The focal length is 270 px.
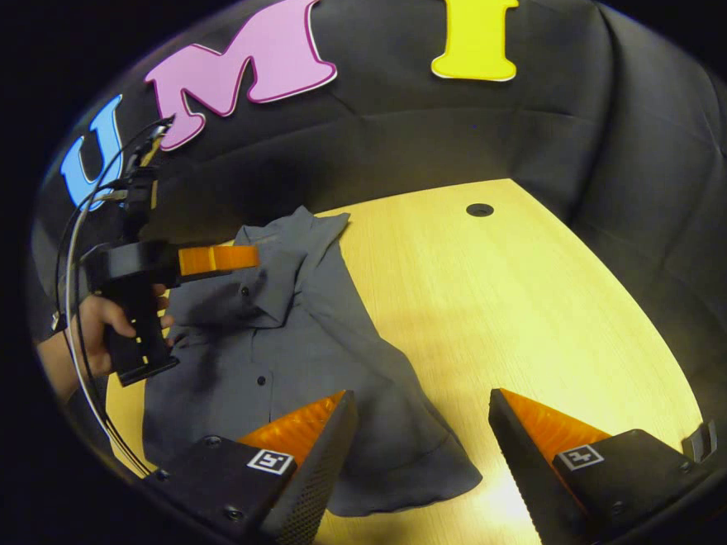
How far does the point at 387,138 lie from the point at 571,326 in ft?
1.545

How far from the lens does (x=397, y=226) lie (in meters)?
0.502

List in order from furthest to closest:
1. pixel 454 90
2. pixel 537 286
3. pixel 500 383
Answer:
1. pixel 454 90
2. pixel 537 286
3. pixel 500 383

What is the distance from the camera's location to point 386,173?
0.534 metres

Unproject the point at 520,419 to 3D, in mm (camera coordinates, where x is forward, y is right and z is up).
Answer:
(87, 68, -77)

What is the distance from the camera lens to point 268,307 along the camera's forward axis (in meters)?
0.354

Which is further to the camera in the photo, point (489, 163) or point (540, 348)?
point (489, 163)

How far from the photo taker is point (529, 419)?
0.085 metres

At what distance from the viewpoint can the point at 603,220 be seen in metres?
0.398

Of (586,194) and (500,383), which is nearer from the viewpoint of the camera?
(500,383)

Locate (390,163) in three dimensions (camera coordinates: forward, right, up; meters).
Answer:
(0.508, 0.047, 0.257)

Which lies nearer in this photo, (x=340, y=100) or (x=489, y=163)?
(x=340, y=100)

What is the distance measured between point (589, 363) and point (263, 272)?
44.7 cm

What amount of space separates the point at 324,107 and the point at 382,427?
0.526 meters

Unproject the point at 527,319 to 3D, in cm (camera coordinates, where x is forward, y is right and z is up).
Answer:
(26.7, 19.4, -6.5)

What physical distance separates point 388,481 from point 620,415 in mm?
247

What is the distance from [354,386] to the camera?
26.4 centimetres

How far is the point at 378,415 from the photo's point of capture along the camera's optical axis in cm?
22.8

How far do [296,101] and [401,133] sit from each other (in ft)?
0.691

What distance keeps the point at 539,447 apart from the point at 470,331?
0.230 m

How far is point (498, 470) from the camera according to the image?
0.494ft

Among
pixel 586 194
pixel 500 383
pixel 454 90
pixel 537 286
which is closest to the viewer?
pixel 500 383

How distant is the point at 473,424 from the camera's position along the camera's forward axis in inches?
7.78
